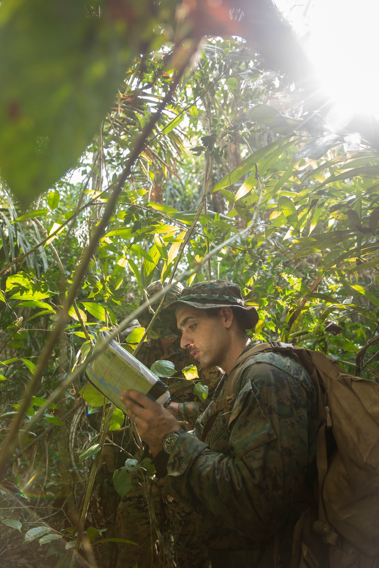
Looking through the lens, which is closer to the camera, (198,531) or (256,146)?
(198,531)

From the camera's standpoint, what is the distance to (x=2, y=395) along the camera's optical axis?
3.22 metres

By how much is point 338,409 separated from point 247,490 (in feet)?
1.22

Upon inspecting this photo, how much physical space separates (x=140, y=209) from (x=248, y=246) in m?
0.64

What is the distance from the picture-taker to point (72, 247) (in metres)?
3.39

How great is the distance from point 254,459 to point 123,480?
600mm

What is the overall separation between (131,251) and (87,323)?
0.86 meters

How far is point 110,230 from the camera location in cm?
216

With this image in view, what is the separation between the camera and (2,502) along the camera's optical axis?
2343mm

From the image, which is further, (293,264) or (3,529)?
(293,264)

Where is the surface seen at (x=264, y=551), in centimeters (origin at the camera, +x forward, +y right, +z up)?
(137, 25, -90)

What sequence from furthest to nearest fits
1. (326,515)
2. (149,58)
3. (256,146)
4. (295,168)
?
(256,146) > (295,168) > (149,58) > (326,515)

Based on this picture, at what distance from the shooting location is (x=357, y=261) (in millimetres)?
1918

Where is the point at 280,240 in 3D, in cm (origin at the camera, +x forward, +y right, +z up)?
(389, 86, 41)

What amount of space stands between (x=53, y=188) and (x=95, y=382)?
1070mm

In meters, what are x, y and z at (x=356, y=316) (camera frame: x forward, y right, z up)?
(3.19, 1.30, -0.25)

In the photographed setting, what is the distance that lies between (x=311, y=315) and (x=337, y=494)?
1.41 meters

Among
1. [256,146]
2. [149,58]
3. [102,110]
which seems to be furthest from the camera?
[256,146]

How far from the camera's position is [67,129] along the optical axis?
24 centimetres

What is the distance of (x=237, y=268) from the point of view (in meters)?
2.21

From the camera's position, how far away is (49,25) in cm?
23

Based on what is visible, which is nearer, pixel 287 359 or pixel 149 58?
pixel 287 359

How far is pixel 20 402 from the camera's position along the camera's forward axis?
6.70ft
